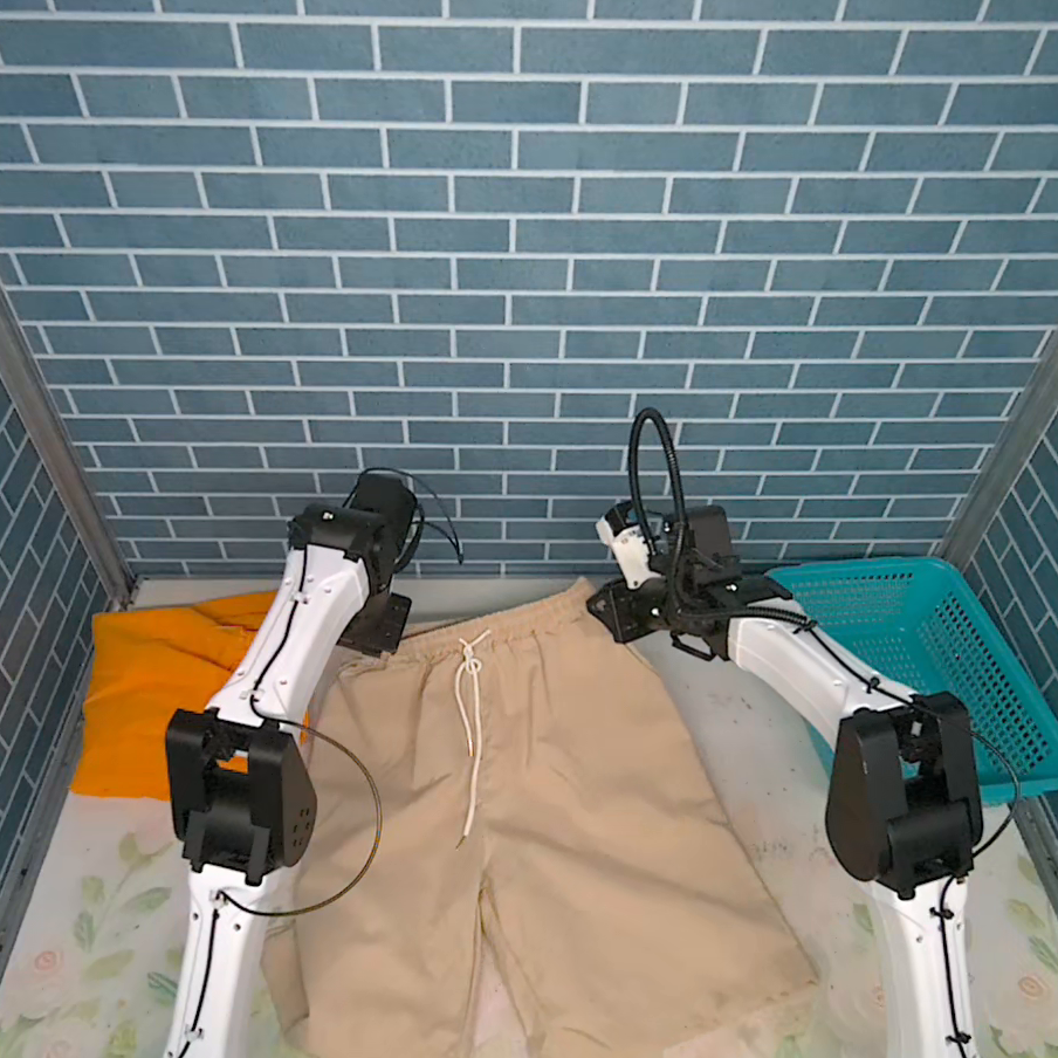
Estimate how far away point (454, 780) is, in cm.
98.9
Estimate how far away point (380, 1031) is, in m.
0.812
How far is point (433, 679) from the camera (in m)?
1.013
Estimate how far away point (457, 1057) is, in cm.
80.9
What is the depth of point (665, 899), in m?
0.922
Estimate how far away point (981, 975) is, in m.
0.882
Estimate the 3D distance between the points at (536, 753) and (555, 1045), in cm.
32.0
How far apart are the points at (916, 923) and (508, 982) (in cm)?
40.0
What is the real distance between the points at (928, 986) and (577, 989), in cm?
34.3
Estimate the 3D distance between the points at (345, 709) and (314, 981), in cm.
33.7
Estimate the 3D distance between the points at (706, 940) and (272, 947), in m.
0.454
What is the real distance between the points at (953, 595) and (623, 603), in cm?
48.3
